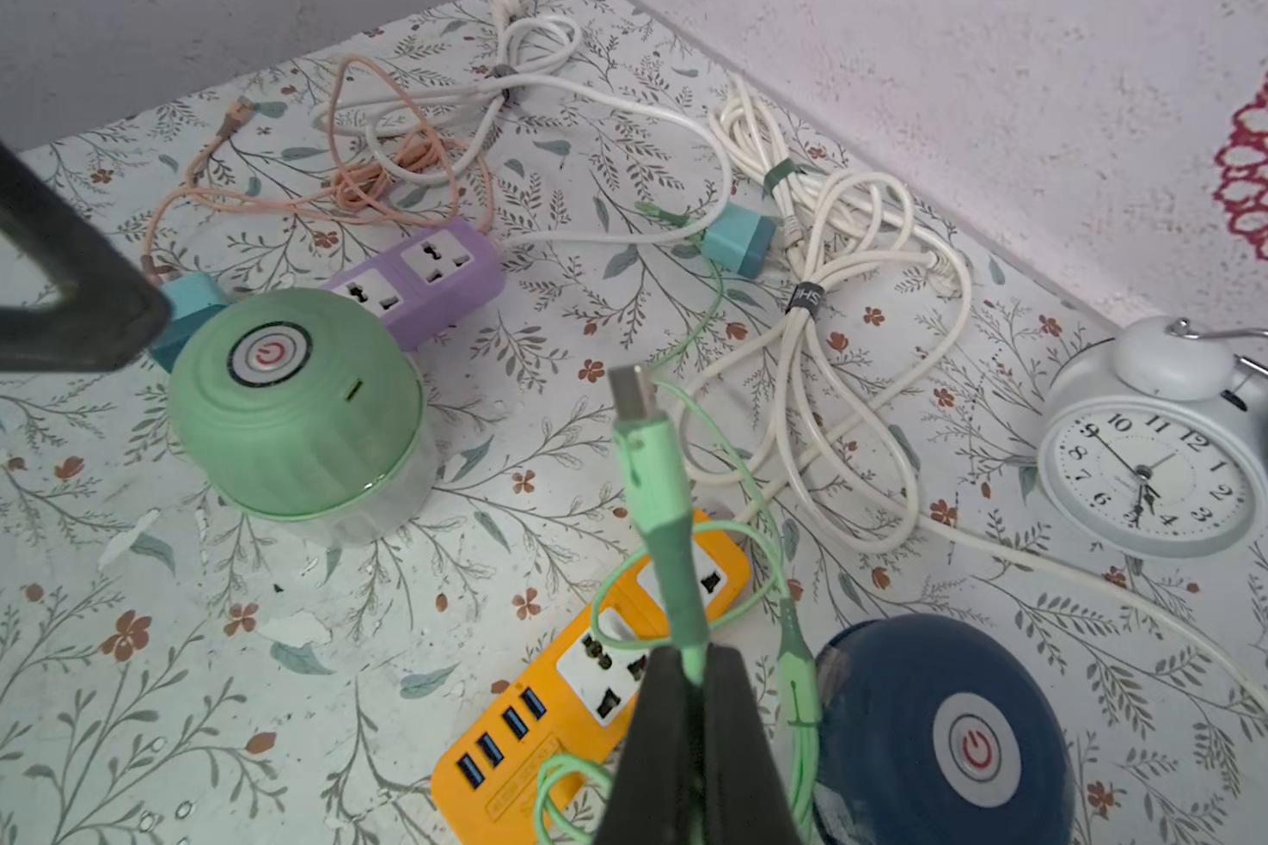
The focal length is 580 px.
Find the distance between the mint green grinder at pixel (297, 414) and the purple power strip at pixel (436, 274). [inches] 6
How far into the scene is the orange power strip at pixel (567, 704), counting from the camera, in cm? 25
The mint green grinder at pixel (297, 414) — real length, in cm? 12
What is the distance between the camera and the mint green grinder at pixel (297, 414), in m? 0.22
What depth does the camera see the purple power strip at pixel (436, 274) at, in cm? 36
